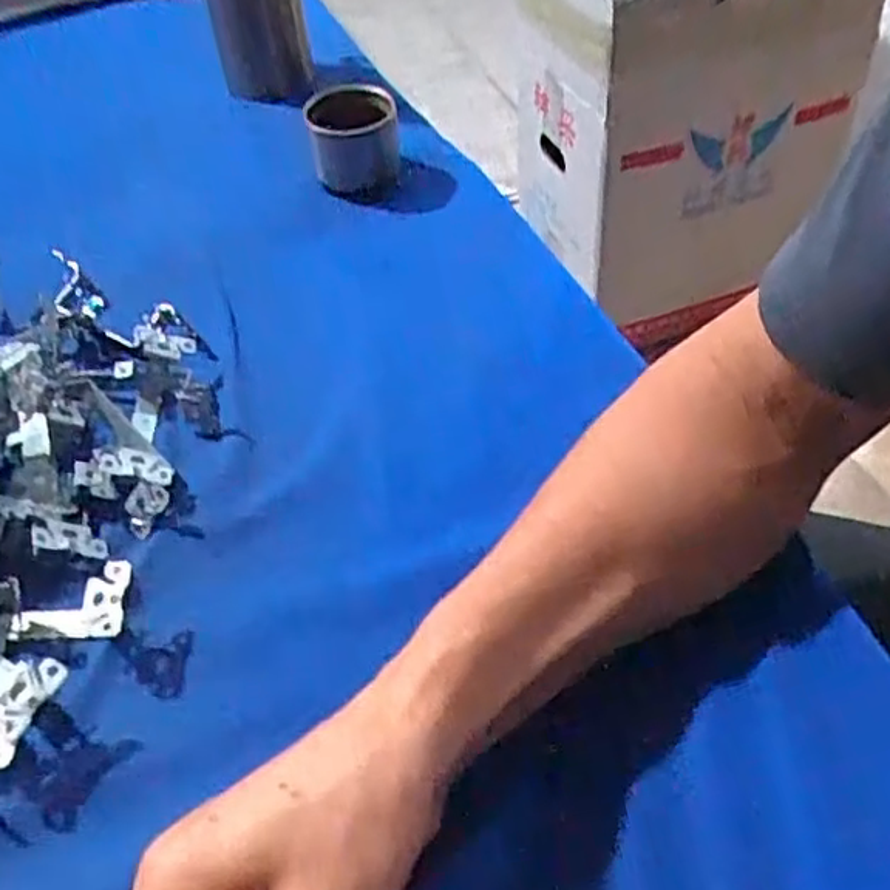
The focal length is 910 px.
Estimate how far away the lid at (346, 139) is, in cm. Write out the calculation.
Endpoints: (351, 83), (351, 196)
Physical size ≈ 8.0 cm
Apparent size = 196 - 83 = 113 px
Distance = focal length × physical size / apparent size = 910 × 8.0 / 113 = 64.4 cm
